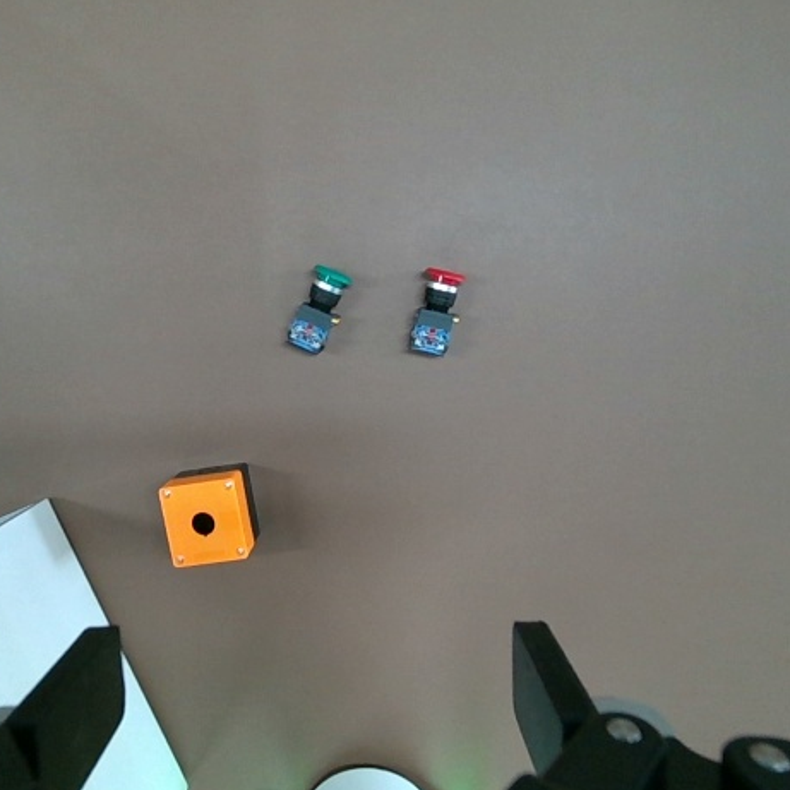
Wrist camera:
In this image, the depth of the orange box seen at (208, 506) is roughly 613 mm.
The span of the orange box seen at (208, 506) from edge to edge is 84 mm.
